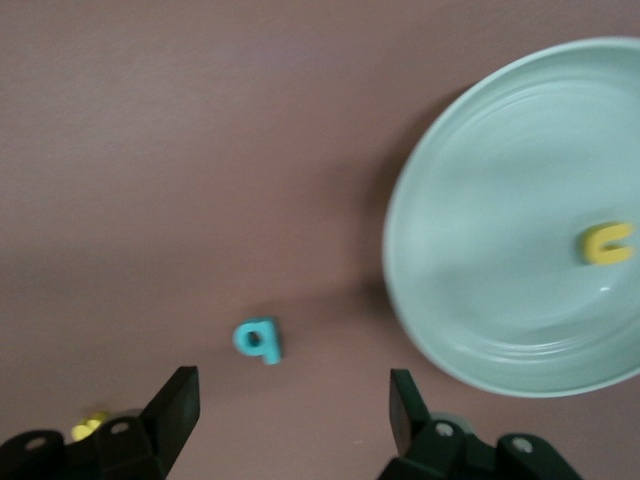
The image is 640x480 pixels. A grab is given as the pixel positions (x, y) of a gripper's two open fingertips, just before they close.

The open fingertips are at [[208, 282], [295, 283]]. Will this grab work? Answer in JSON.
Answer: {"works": false, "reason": "misses"}

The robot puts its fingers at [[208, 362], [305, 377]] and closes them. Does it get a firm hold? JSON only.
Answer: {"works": false, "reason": "misses"}

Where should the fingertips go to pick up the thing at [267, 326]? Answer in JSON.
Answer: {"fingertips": [[223, 346], [293, 333]]}

